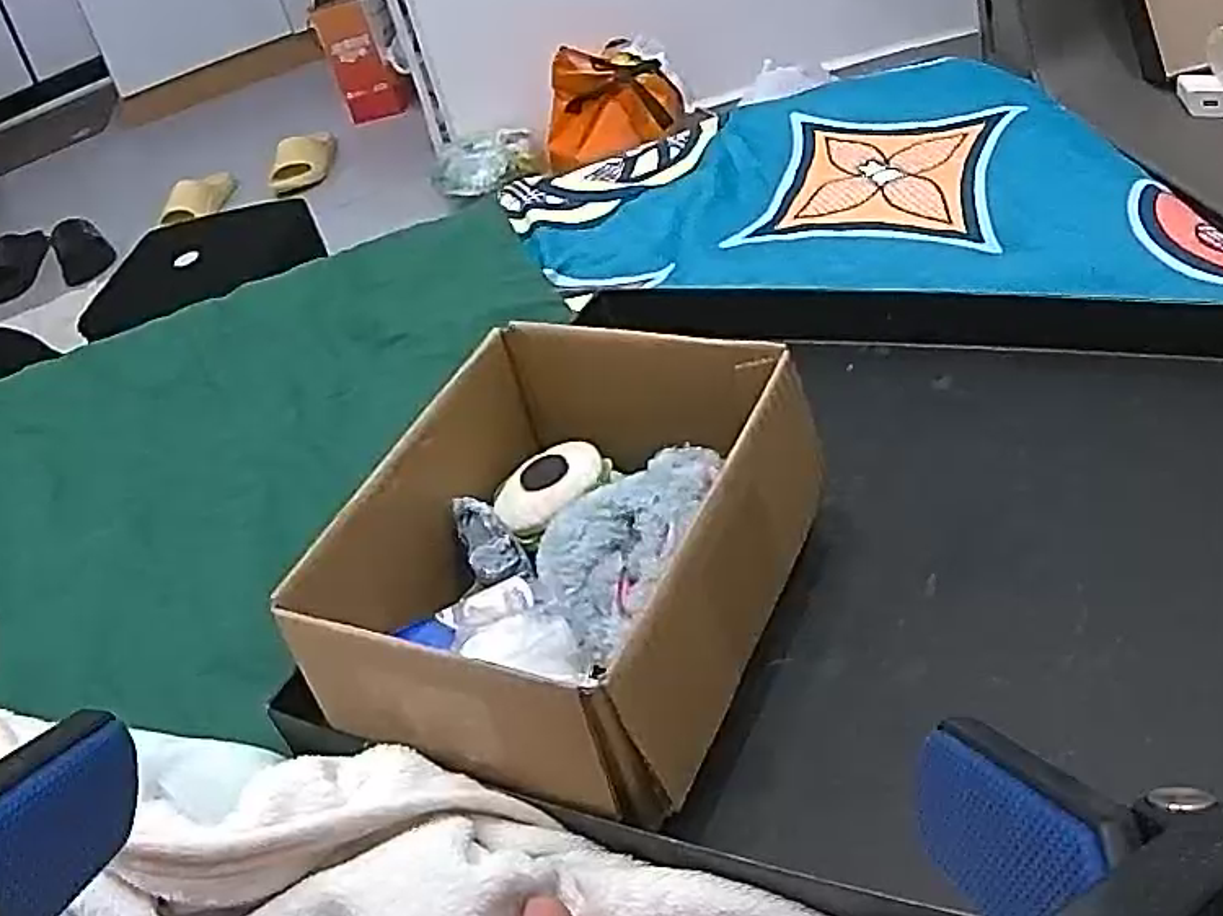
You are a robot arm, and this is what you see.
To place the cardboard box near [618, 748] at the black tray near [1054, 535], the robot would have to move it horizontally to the right in the image.
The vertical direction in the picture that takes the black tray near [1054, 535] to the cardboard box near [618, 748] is down.
